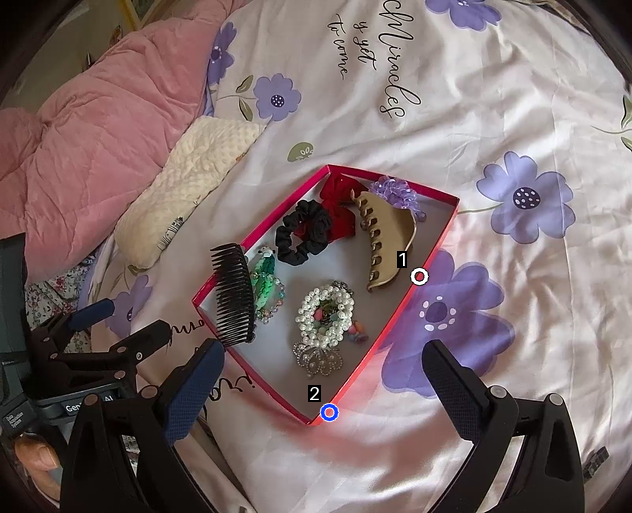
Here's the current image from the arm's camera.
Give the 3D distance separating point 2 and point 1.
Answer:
146 mm
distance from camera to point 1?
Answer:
214 mm
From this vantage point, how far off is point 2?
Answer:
180 mm
